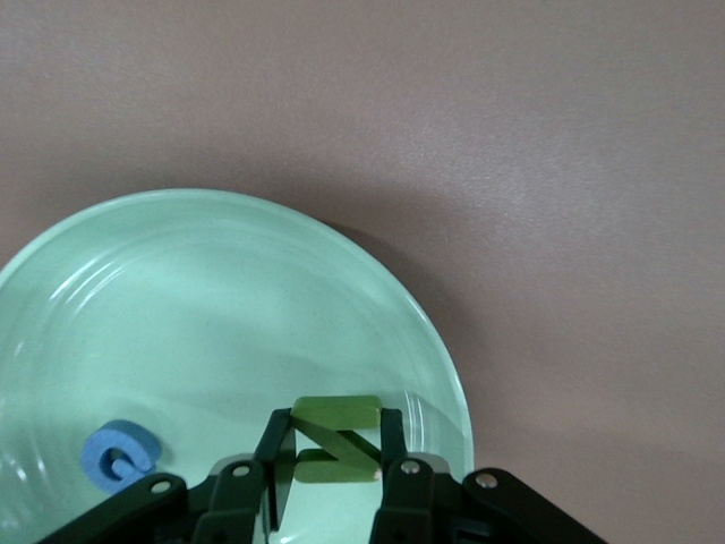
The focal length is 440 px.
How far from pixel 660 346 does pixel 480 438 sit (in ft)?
0.260

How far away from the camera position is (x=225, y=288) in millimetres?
175

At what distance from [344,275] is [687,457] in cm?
15.7

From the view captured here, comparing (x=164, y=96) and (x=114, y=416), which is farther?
(x=114, y=416)

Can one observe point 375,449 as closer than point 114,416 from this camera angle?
Yes

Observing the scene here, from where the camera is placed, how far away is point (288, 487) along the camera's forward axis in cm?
14.4

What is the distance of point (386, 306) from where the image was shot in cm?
16.3

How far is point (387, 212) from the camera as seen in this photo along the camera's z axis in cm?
16.8

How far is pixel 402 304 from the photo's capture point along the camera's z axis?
0.153m

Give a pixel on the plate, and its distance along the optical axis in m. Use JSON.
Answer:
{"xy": [228, 295], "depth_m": 0.175}

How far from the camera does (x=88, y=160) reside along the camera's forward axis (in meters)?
0.173

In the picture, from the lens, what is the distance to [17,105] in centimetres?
17.1

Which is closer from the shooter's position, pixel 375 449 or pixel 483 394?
pixel 375 449

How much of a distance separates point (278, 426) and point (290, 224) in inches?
2.67

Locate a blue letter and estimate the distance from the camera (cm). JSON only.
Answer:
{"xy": [119, 452], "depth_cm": 18.7}

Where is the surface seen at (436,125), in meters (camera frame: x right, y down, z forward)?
(0.026, -0.055, 0.162)

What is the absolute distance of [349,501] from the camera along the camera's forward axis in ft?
0.609

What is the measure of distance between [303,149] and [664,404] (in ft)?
0.572

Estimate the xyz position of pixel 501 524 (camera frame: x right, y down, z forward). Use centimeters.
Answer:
(3.0, 5.5, 9.6)
